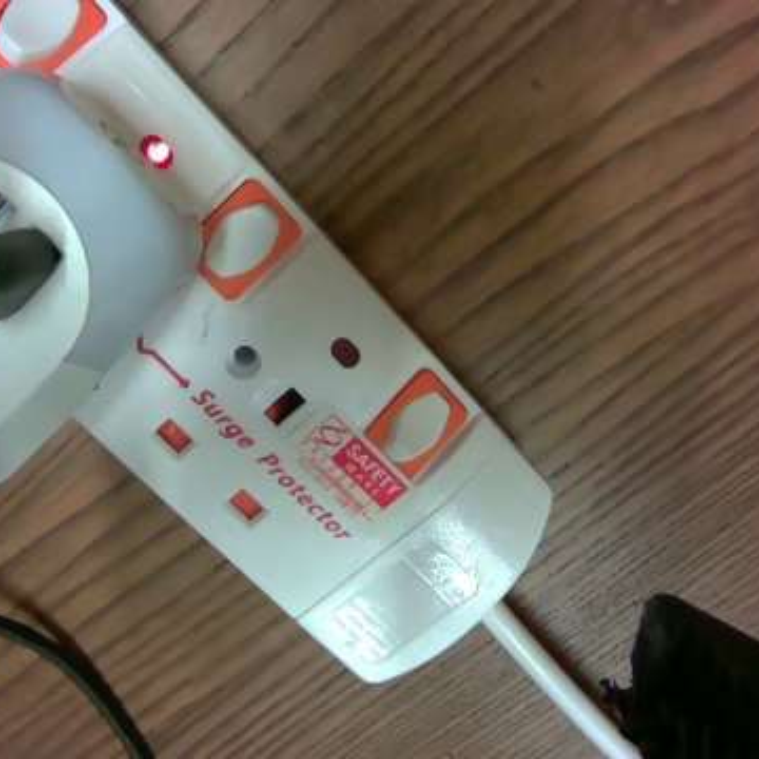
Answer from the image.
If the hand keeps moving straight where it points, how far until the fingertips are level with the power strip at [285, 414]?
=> ~5.7 cm
